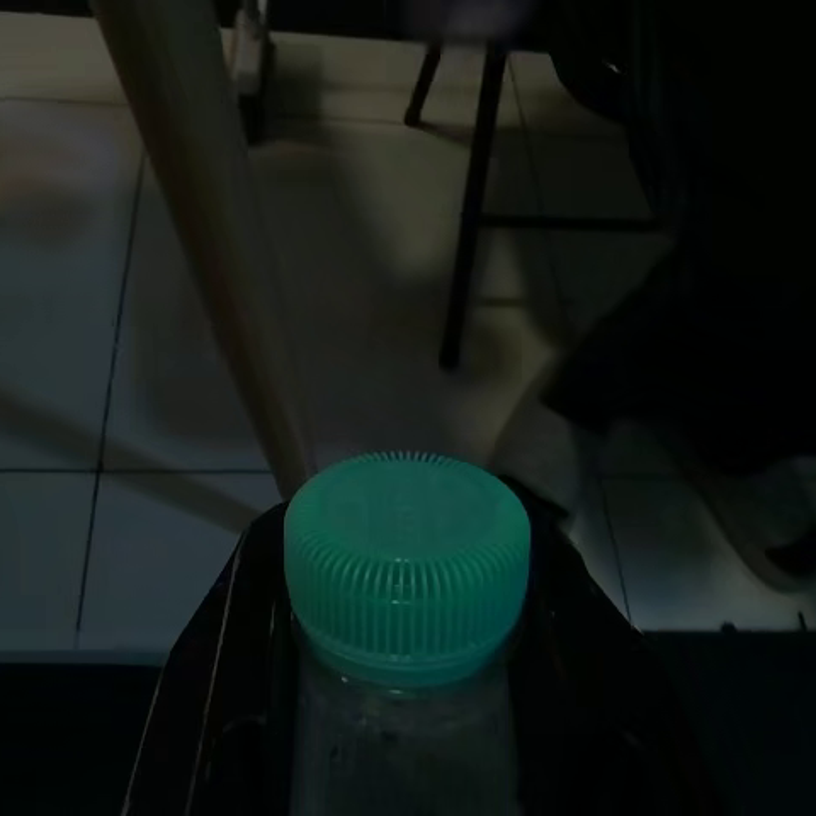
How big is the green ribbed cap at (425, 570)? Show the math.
Physical size ≈ 2.5 cm
Opposite edges: (284, 570), (527, 570)
Apparent size = 527 − 284 = 243 px
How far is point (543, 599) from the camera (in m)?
0.07
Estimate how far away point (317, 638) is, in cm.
6.8
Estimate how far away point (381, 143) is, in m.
0.88
